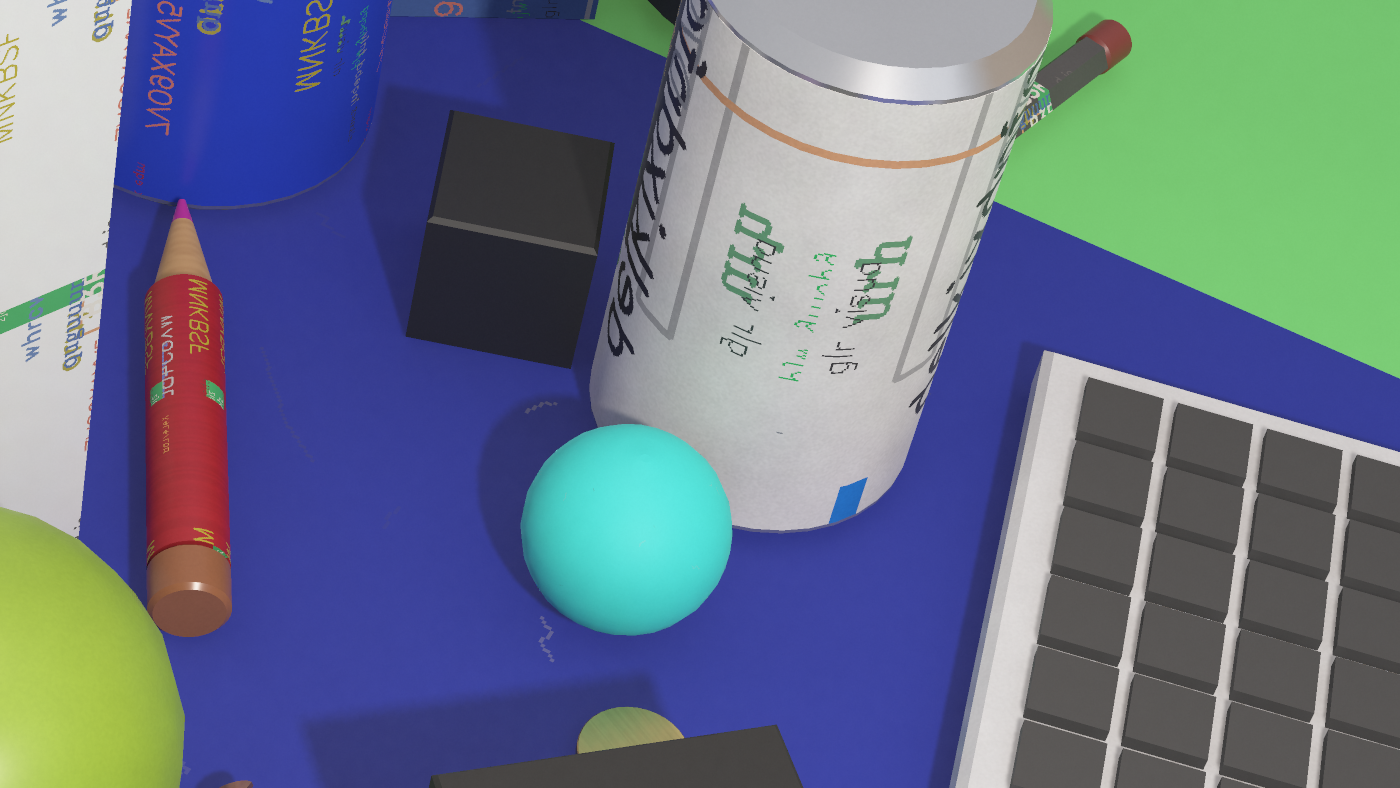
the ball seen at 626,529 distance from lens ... 64 cm.
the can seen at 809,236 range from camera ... 63 cm.
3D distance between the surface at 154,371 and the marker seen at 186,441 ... 2 cm.
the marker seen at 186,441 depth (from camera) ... 66 cm.
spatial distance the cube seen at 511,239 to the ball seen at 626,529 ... 8 cm.
